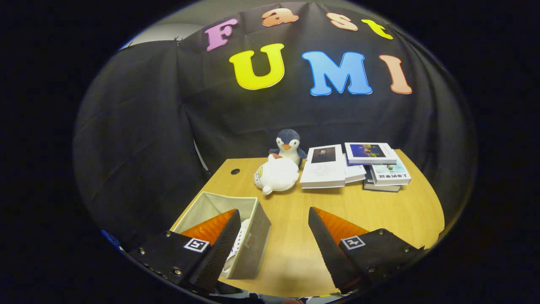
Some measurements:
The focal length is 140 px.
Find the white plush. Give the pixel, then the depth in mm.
(276, 175), 530 mm

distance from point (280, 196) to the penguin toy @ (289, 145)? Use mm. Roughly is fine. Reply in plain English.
~249 mm

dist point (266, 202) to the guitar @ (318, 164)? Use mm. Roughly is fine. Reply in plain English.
I can't tell, because I don't see any guitar.

